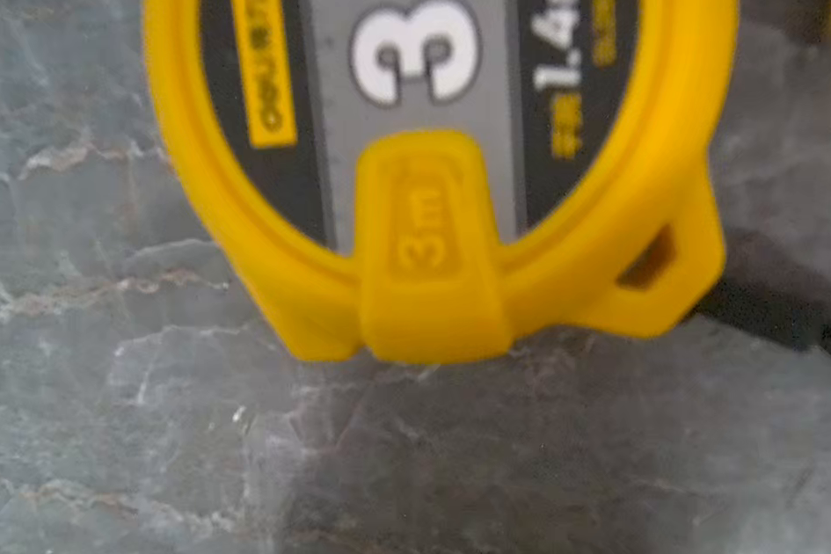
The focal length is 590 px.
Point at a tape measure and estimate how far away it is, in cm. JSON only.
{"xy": [440, 23], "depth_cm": 5.2}
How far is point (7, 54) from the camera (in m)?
0.096
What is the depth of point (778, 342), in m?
0.077
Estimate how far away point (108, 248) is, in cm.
10.0
